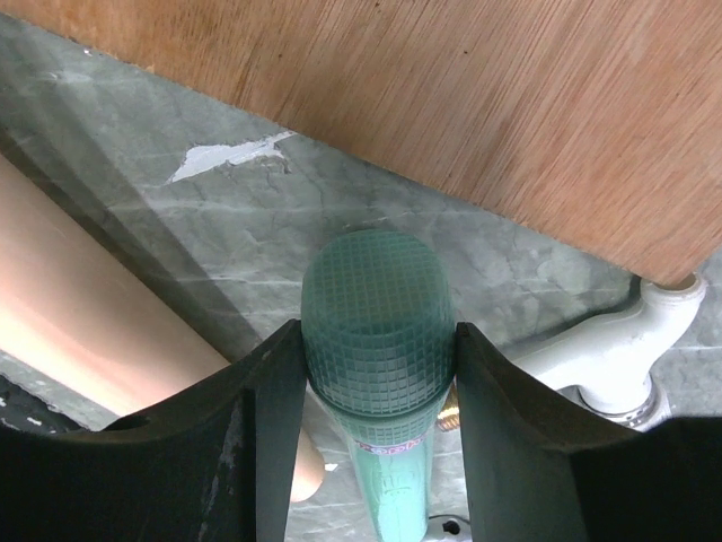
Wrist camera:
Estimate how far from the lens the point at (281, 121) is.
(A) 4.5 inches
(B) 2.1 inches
A
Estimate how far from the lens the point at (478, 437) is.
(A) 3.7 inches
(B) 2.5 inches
A
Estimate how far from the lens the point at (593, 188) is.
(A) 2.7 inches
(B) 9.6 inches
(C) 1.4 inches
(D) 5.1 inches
D
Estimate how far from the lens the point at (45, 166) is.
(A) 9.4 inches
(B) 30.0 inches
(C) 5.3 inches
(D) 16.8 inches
C
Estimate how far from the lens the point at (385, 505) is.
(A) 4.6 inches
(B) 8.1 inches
B
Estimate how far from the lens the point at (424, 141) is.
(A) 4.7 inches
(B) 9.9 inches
A
